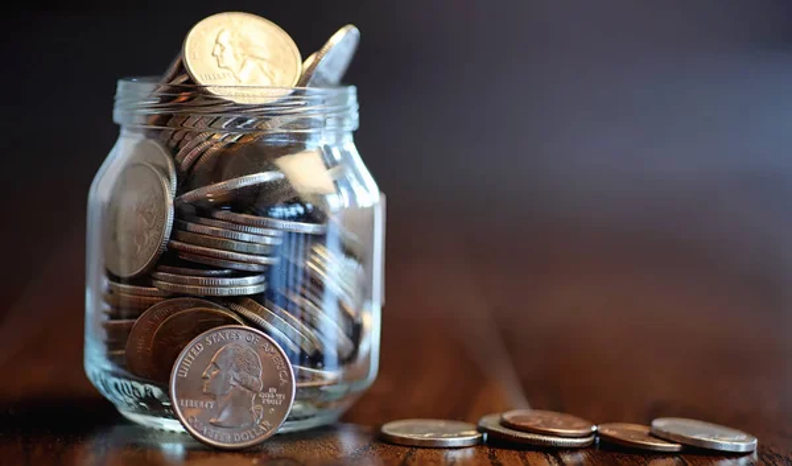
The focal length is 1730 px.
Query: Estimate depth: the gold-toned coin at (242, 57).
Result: Approximately 13.6 inches.
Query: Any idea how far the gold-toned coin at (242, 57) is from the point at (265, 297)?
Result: About 2.0 inches apart.
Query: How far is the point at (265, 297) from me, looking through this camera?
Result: I'd estimate 12.8 inches.
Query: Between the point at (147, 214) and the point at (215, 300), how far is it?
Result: ~0.9 inches
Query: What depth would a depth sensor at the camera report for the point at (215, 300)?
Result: Somewhere near 12.7 inches.
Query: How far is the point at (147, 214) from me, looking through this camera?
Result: Maybe 13.0 inches.
